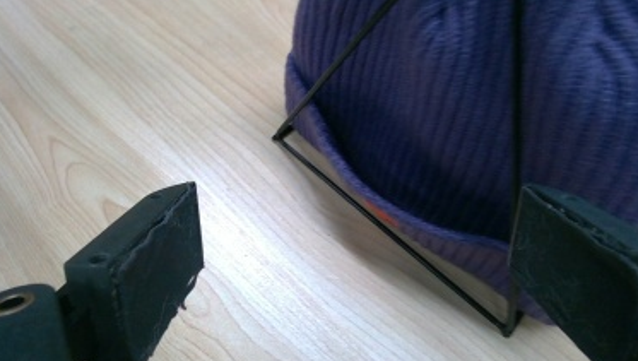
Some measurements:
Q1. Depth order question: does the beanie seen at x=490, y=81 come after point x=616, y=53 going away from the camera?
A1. yes

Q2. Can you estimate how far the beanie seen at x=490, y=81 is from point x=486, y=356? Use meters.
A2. Somewhere around 0.145m.

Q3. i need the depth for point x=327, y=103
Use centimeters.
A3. Depth: 21.7cm.

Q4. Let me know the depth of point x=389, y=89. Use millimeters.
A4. About 177mm.

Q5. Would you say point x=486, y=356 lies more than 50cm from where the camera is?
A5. no

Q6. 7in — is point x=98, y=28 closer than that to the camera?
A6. no

